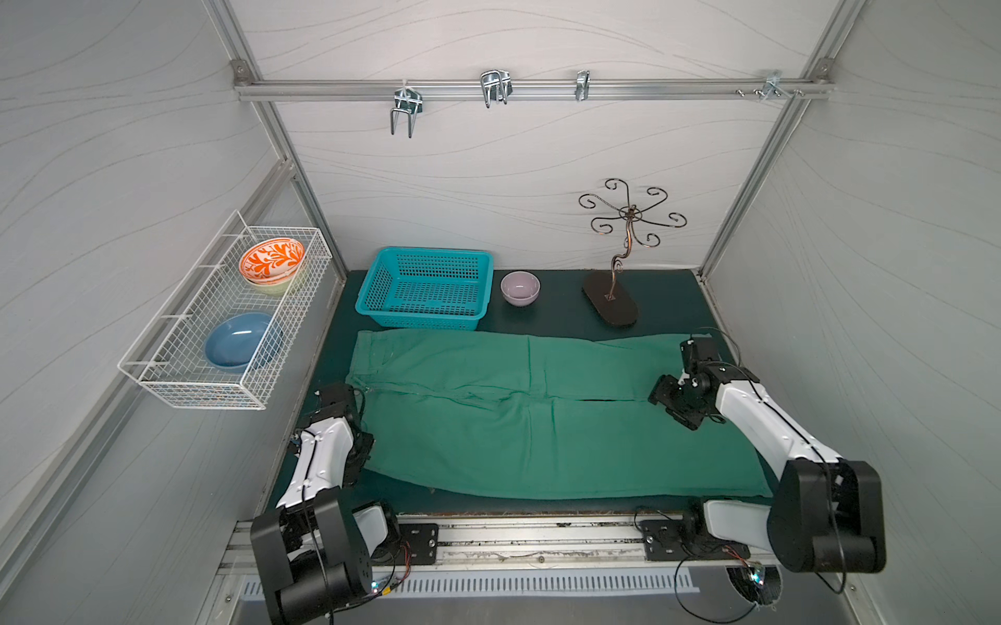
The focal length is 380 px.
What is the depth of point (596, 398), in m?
0.945
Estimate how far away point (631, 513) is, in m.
0.778
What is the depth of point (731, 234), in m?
1.120
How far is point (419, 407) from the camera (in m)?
0.929
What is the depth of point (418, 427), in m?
0.898
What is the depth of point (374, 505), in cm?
65.1
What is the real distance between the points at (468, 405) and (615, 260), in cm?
55.6
